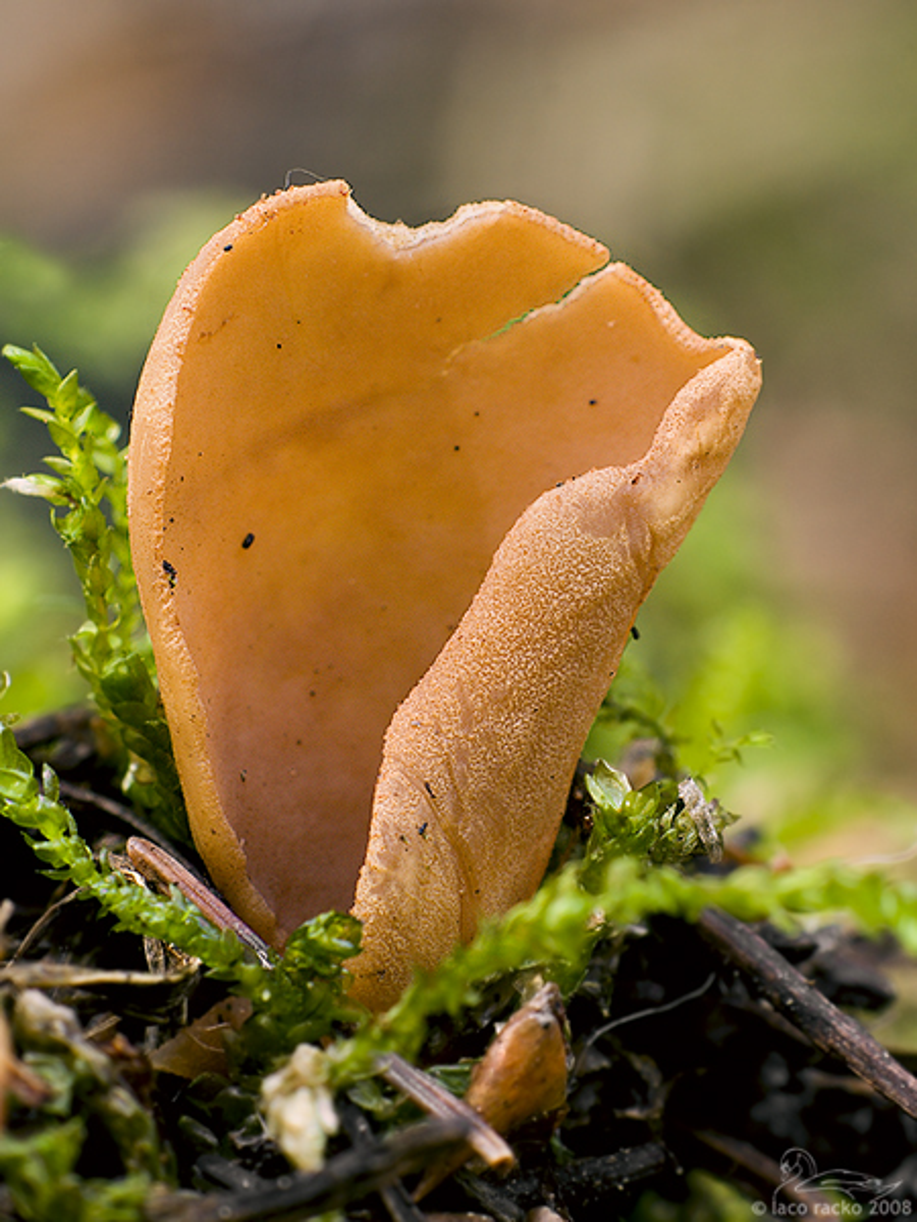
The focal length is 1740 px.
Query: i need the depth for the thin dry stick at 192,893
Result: 10.1 cm
